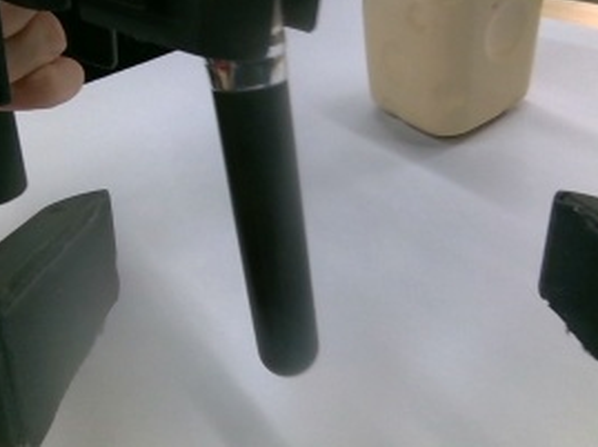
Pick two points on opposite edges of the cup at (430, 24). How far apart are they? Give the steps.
Physical size ≈ 9.5 cm
Endpoints: (365, 24), (536, 24)
Size in pixels = 536 - 365 = 171 px
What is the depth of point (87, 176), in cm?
33.7
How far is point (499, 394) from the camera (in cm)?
17.0
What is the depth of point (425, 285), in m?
0.213
